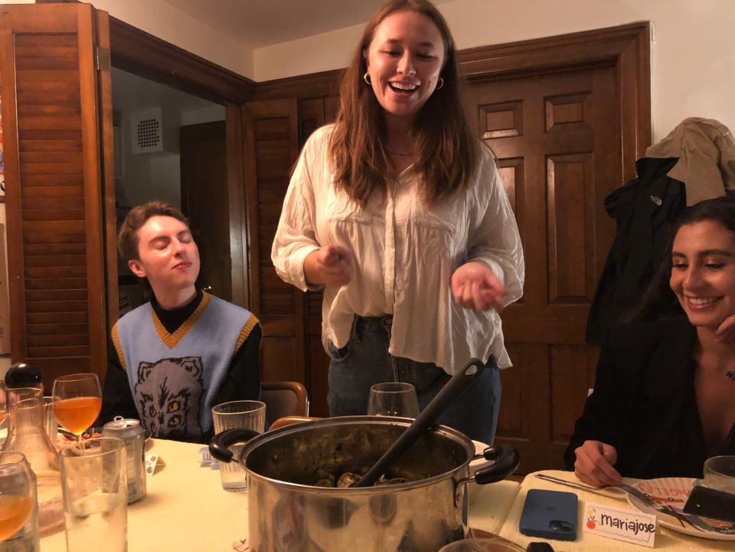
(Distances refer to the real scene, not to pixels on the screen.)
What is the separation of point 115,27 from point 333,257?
1.97 meters

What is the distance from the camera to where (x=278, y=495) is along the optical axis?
1.74 feet

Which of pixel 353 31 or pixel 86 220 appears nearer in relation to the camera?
pixel 86 220

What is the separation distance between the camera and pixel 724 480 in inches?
33.4

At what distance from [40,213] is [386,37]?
162 cm

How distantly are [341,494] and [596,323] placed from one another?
216 centimetres

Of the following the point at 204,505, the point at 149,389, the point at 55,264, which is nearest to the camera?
the point at 204,505

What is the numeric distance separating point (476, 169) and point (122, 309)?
3.83 meters

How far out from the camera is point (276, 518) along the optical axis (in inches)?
21.1

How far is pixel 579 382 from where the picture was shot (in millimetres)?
2750

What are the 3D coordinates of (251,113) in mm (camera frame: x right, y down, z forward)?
(-662, -924, 3283)

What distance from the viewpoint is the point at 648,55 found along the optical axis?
8.19ft

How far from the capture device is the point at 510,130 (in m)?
2.86

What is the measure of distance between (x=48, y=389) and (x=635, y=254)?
2360 millimetres

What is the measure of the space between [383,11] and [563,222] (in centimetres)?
182

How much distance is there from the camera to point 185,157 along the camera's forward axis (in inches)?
162

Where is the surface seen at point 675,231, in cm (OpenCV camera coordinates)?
(73, -10, 136)

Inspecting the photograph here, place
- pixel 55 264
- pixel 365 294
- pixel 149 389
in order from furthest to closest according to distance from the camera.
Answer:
pixel 55 264 > pixel 149 389 > pixel 365 294

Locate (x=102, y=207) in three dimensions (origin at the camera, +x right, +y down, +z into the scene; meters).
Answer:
(-1.02, -0.27, 2.23)

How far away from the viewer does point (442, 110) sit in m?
1.31

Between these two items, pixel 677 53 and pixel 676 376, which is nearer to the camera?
pixel 676 376

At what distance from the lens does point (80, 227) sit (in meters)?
2.20

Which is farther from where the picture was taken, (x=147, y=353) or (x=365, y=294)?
(x=147, y=353)
